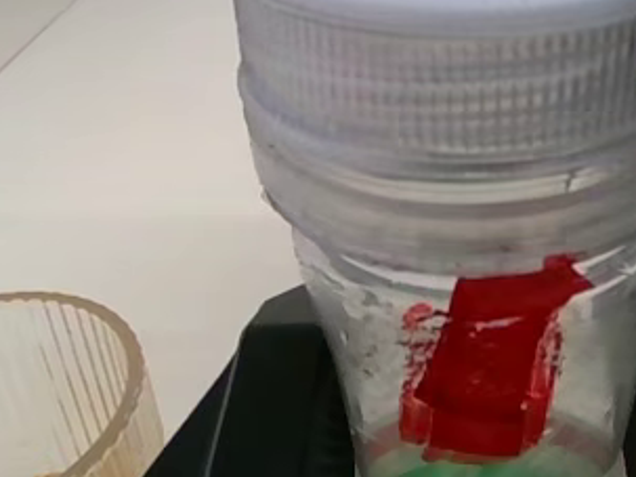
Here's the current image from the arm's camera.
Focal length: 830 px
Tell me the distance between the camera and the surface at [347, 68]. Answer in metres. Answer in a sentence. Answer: It's about 0.053 m away.
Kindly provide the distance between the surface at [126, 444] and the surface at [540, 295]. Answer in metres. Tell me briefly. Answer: Roughly 0.133 m in a straight line.
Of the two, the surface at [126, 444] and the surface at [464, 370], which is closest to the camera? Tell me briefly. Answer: The surface at [464, 370].
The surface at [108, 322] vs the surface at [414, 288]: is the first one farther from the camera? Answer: Yes.
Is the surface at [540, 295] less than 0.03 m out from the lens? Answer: No.
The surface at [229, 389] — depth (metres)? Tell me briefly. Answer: Estimated at 0.070 m.
